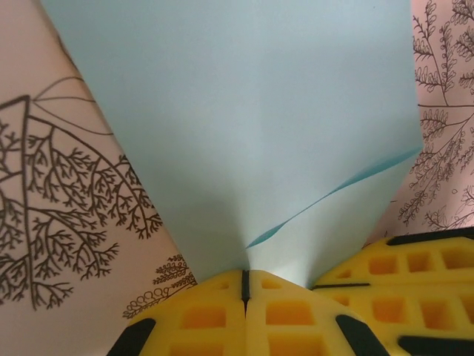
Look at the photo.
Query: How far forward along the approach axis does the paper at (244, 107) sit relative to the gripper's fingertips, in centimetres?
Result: 0.6 centimetres
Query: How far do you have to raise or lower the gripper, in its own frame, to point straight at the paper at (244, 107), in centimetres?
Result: up: 5.6 centimetres
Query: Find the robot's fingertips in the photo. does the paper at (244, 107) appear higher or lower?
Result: higher
